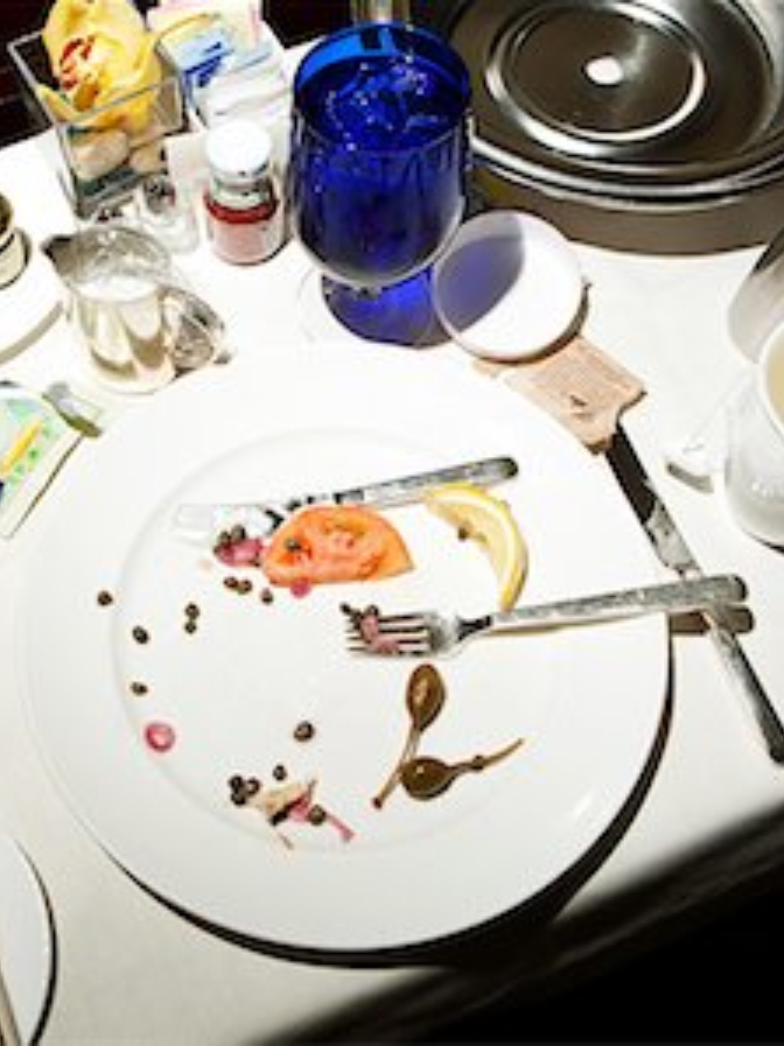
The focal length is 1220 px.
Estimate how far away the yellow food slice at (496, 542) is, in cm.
70.5
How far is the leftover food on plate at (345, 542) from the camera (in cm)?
71.3
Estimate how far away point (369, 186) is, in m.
0.734
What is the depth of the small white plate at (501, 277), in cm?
81.1
